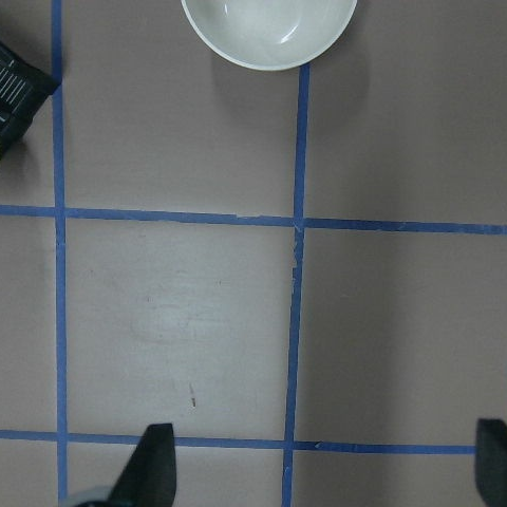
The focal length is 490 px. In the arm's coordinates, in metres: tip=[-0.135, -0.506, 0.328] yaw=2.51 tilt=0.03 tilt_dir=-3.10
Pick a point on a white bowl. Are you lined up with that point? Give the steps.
White bowl: at (268, 25)
Going straight down, the gripper lands at: (291, 279)
Error right in the picture ≈ -0.017 m
Error up in the picture ≈ 0.244 m
Picture right, in the arm's axes = (cos(yaw), sin(yaw)) = (cos(2.51), sin(2.51)) = (-0.807, 0.590)
Picture up, in the arm's axes = (-sin(yaw), cos(yaw)) = (-0.590, -0.807)
Move = error right × picture right + error up × picture up = -0.017 × (-0.807, 0.590) + 0.244 × (-0.590, -0.807) = (-0.130, -0.207) m
Goal = tip + move = (-0.135, -0.506) + (-0.130, -0.207) = (-0.265, -0.713) m
Distance to move = √((-0.130)² + (-0.207)²) = 0.244 m
Lined up (within 0.02 m)? 0.244 ≥ 0.02, so no
